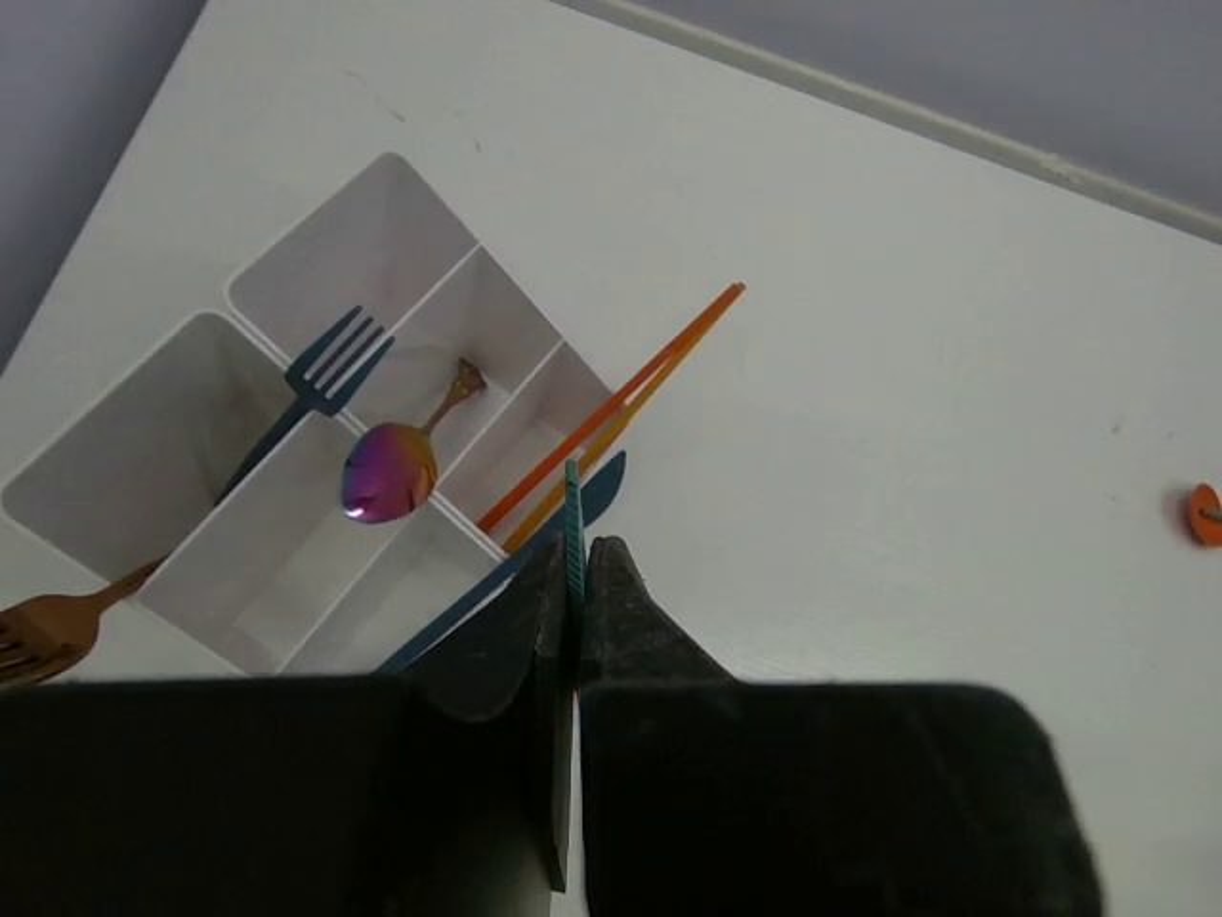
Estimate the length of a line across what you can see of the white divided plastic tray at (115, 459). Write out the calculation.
Real span ≈ 19.0 cm
Opposite edges: (153, 610), (515, 285)
Span in the image = √((515 − 153)² + (610 − 285)²) = 486 px
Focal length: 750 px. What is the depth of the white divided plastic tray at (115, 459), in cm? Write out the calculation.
Depth = focal length × real span ÷ span in the image = 750 × 19.0 ÷ 486 = 29.3 cm
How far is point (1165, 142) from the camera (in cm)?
56.4
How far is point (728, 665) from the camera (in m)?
0.395
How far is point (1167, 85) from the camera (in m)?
0.522
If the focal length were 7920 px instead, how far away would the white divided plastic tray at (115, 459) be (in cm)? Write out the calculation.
Depth = focal length × real span ÷ span in the image = 7920 × 19.0 ÷ 486 = 309.6 cm
